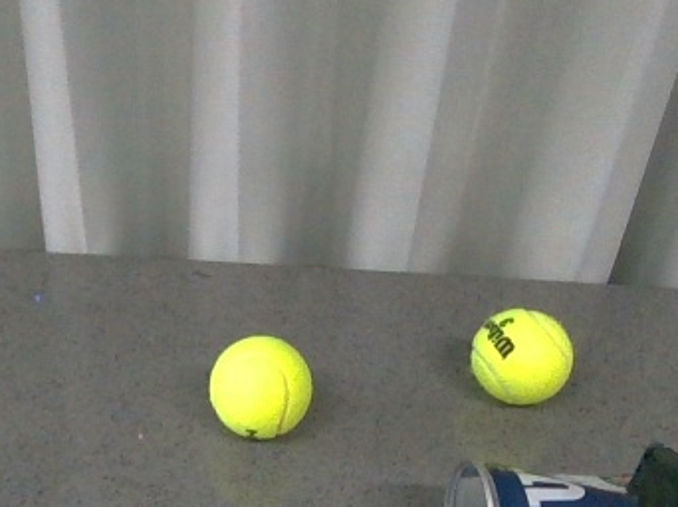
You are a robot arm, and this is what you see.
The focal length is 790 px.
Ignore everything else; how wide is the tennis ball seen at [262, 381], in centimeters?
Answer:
6.5 centimeters
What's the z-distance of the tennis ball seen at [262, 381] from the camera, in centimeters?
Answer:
It's 49.9 centimeters away.
